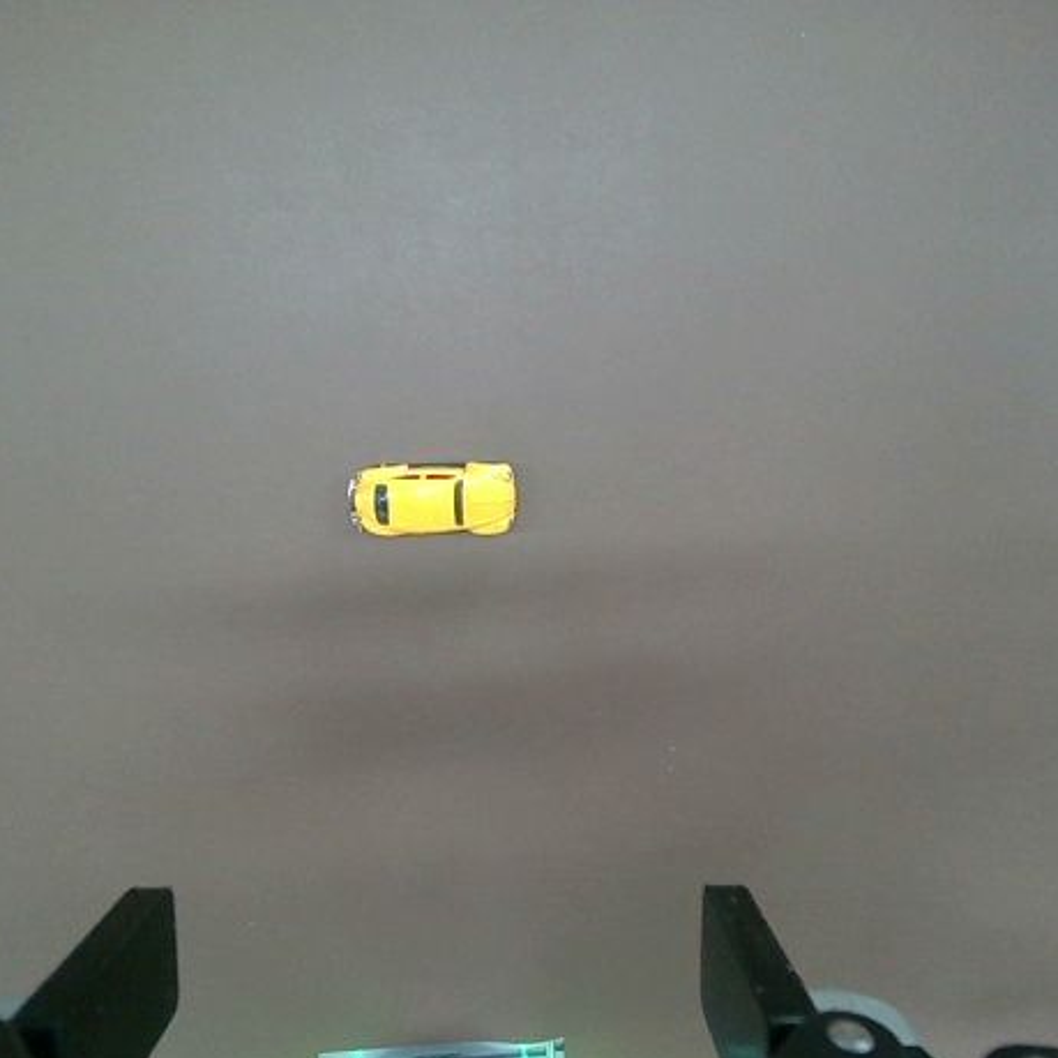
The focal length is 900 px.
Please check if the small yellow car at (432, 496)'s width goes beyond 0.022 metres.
yes
